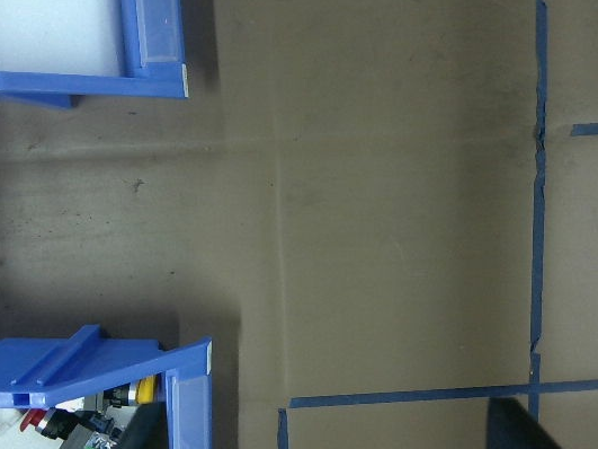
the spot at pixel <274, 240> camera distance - 18 inches
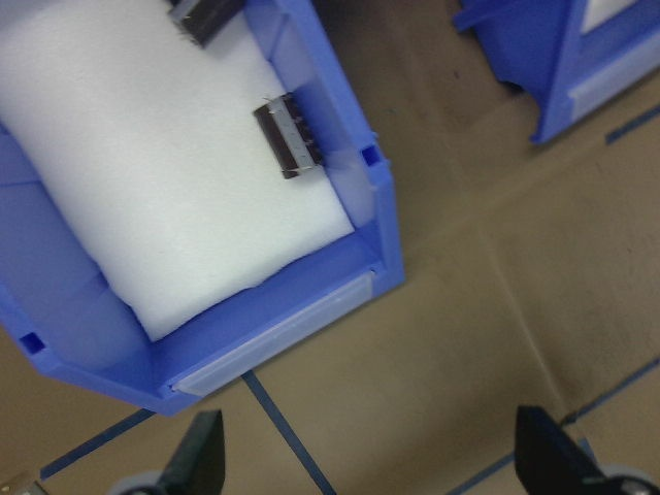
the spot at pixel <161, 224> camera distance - 13 inches
